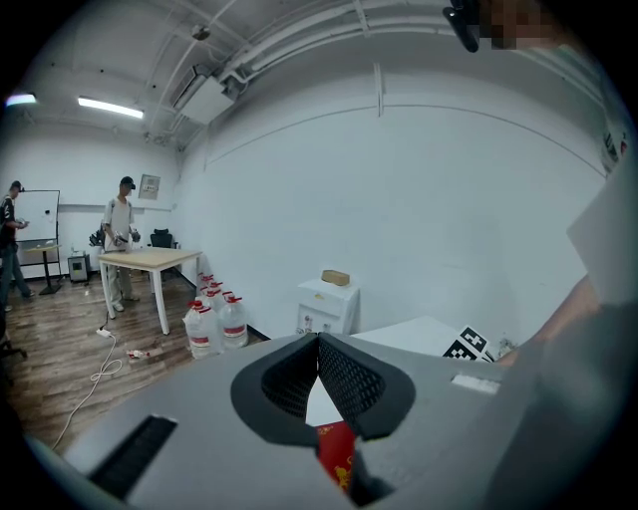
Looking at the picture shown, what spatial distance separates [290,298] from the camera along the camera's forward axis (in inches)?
48.61

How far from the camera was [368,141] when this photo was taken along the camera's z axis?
0.866 metres

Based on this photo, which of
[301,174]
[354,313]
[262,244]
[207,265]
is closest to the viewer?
[354,313]

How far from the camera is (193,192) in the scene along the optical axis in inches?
84.79

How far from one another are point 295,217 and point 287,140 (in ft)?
2.482

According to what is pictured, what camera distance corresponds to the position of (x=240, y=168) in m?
1.480

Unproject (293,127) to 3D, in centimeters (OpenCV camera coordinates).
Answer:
(-23.3, -118.4, 113.2)

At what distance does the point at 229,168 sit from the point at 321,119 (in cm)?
128.8

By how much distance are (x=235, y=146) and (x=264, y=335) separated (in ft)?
7.527

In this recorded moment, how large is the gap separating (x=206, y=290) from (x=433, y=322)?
188.8 cm

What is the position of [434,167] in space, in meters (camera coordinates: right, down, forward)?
(0.695, -0.535, 0.703)

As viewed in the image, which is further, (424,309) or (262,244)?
(262,244)

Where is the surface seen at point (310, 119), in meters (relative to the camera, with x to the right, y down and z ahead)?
(-0.073, -1.204, 1.050)

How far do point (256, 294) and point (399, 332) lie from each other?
130.3 centimetres

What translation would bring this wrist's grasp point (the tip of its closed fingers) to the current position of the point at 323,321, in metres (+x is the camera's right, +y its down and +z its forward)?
(0.017, 0.297, 0.663)

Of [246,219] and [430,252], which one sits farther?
[246,219]

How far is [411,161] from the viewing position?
761 millimetres

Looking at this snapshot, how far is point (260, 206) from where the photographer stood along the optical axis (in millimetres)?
1338

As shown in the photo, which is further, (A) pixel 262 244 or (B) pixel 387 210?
(A) pixel 262 244

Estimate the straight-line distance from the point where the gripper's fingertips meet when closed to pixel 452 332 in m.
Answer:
0.858

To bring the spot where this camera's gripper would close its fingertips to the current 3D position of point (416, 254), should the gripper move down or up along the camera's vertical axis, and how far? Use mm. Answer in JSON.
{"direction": "up", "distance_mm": 64}

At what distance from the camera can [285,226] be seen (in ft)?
3.981

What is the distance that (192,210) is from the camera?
2165mm

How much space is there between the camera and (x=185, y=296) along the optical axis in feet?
6.708

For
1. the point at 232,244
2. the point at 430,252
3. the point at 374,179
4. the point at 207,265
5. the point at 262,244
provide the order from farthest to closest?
1. the point at 207,265
2. the point at 232,244
3. the point at 262,244
4. the point at 374,179
5. the point at 430,252

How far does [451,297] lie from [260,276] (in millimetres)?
1502

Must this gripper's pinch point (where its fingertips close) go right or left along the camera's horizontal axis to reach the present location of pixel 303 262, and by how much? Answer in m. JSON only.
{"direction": "left", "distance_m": 0.126}
